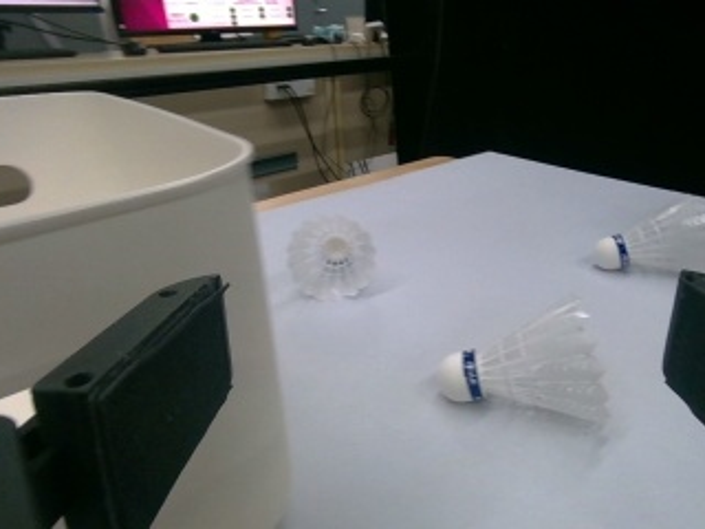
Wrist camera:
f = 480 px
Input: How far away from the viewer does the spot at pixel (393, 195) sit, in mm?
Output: 562 mm
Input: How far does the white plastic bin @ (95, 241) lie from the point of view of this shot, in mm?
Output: 107 mm
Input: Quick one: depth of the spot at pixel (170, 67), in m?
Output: 1.345 m
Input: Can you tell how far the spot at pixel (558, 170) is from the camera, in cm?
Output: 60.9 cm
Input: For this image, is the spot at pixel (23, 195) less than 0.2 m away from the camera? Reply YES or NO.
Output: NO
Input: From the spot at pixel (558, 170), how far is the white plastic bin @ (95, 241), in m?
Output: 0.611 m
